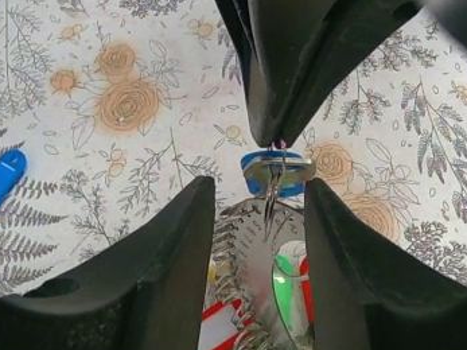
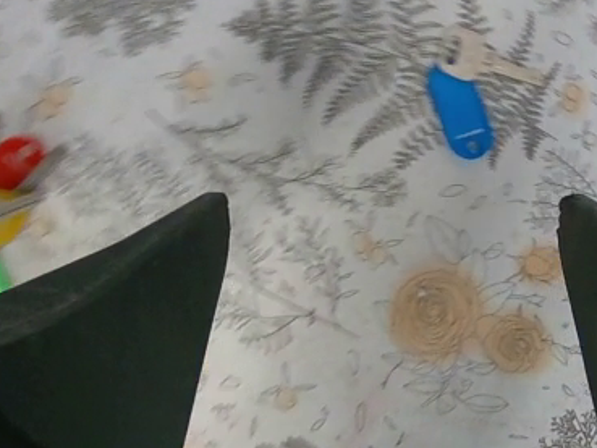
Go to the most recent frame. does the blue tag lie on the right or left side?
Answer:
Right.
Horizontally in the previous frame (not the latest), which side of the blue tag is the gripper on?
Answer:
Right.
